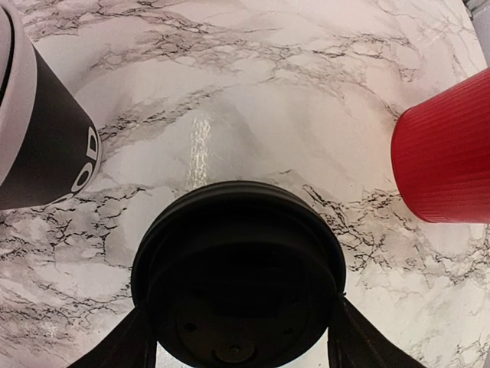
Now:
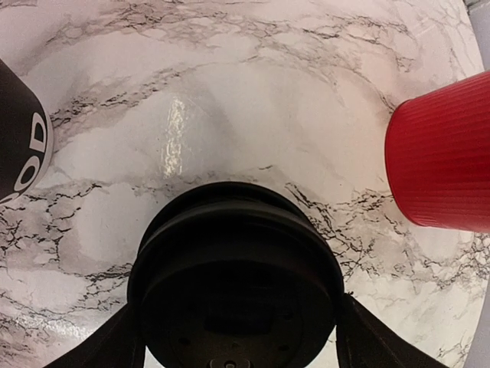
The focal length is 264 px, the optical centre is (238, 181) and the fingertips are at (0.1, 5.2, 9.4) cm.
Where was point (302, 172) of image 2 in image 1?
[316, 175]
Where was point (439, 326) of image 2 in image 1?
[456, 322]
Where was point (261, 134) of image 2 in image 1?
[280, 144]
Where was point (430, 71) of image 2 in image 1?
[433, 79]
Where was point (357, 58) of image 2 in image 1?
[363, 73]
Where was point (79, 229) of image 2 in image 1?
[124, 226]
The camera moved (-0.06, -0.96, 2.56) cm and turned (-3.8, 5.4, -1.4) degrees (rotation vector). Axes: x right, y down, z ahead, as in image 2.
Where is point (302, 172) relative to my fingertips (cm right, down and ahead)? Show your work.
Match in image 1: (316, 175)
Lens distortion: small
With the camera's turn undone = (316, 175) rotated by (3.8, -5.4, 1.4) degrees = (290, 159)
Disparity in y = 159 - 172 = -13 px
Pixels from centre = 159 - 181 = -22 px
Depth = (focal length · move down - pixels from centre · move ahead) / disparity = (264 · (-0.96) - (-22) · 2.56) / (-13) = (-253.44 - (-56.32)) / (-13) = -197.12 / (-13) = 15.2 cm
Right of the camera = (x - centre x) · depth / focal length = (302 - 238) · 15.2 / 264 = 3.7 cm
Down from the camera = (y - centre y) · depth / focal length = (172 - 181) · 15.2 / 264 = -0.5 cm
Offset = (right, down, depth) - fingertips = (3.7, -0.5, 15.2) - (0.1, 5.2, 9.4) = (3.6, -5.7, 5.8) cm
Between the fingers? no
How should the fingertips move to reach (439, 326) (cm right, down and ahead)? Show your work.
Match in image 1: (456, 322)
Lens distortion: too large to triangulate
Depth by eye ≈ 18.4 cm
Right of the camera ≈ 20.3 cm
Down from the camera ≈ 14.6 cm
Offset = (right, down, depth) - fingertips = (20.3, 14.6, 18.4) - (0.1, 5.2, 9.4) = (20.2, 9.4, 9.0) cm
Between the fingers? no
